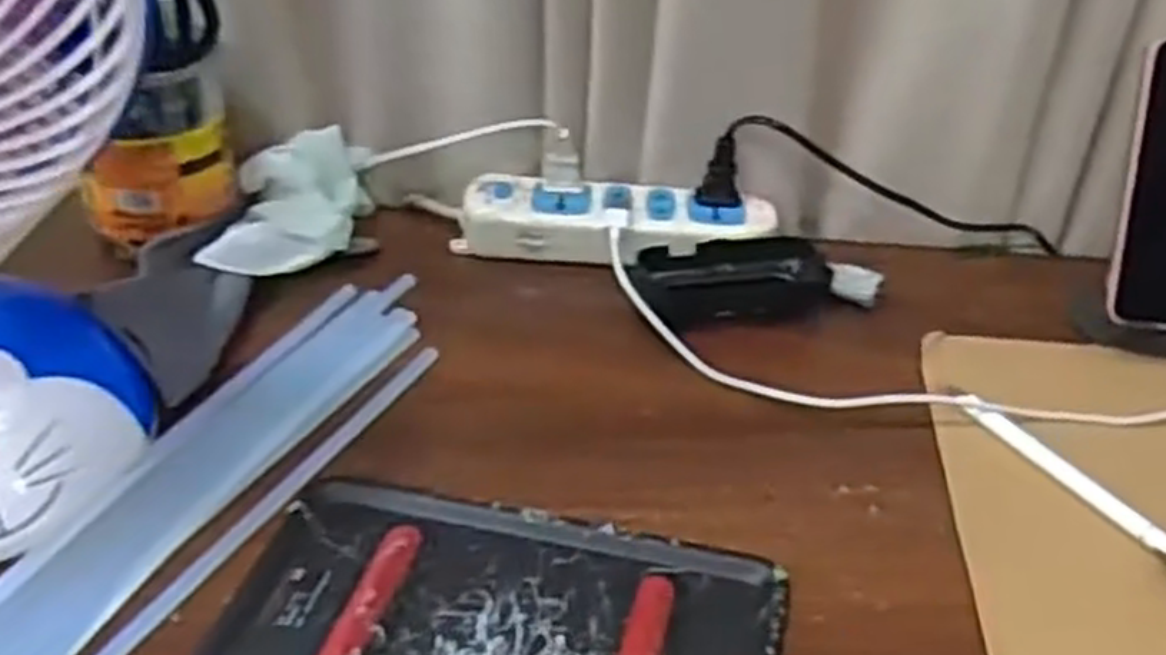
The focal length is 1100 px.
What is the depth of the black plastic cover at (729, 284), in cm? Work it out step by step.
Edge pixels: (637, 291), (830, 270)
Actual size ≈ 11.3 cm
Size in pixels = √((830 - 637)² + (291 - 270)²) = 194 px
Depth = focal length · actual size / size in pixels = 1100 · 11.3 / 194 = 64.1 cm
